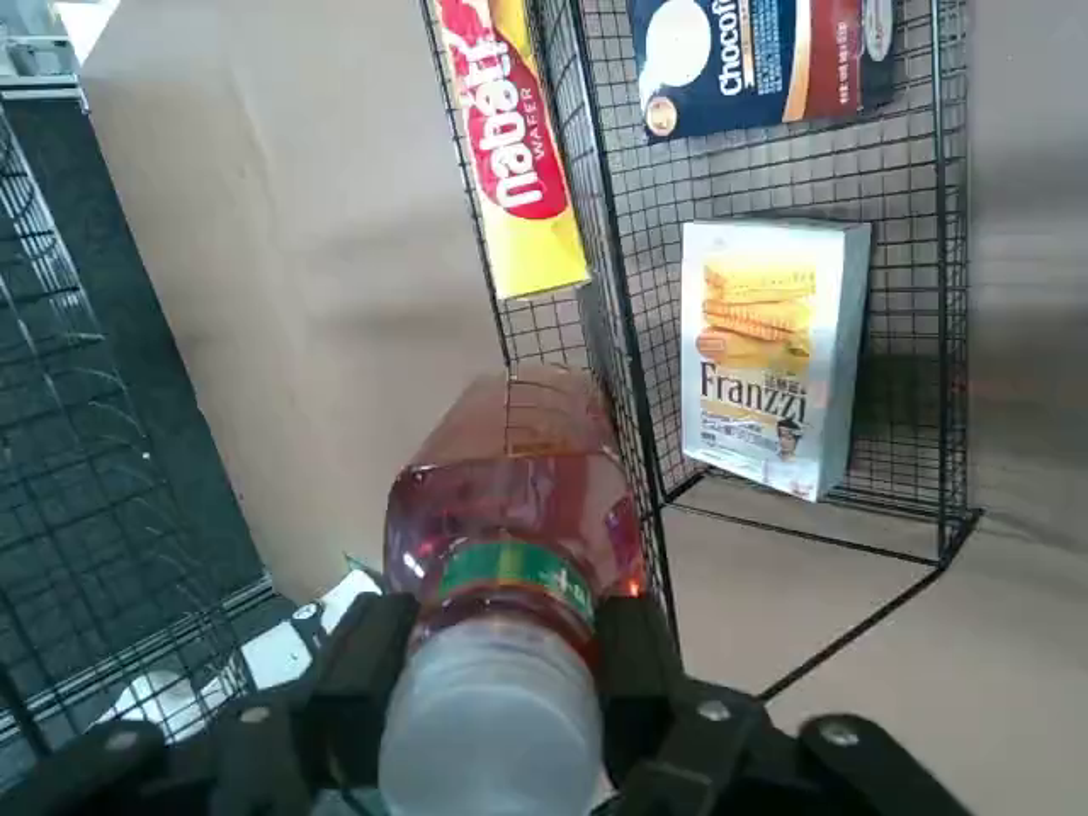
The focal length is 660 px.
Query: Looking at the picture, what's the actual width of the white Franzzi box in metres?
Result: 0.104 m
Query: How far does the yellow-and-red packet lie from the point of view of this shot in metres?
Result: 0.231 m
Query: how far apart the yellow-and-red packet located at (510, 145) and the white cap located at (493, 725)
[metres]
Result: 0.193 m
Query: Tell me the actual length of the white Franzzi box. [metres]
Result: 0.158 m
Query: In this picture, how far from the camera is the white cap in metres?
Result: 0.100 m
